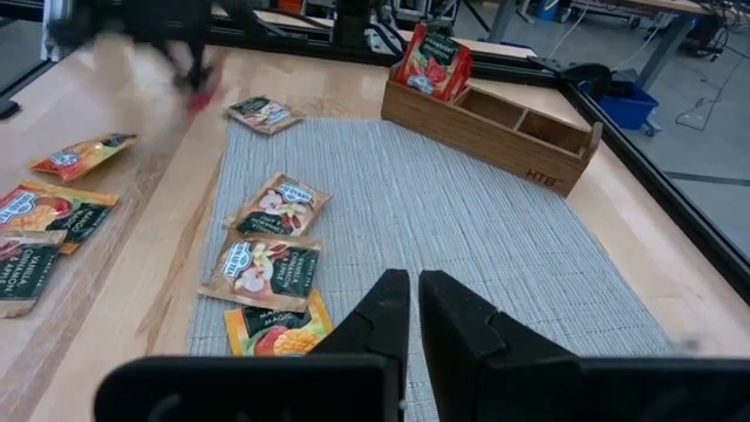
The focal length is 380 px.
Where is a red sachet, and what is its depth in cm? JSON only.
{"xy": [433, 58], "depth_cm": 44.1}
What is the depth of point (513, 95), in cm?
59.6
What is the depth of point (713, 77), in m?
3.361
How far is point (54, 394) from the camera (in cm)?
20.7
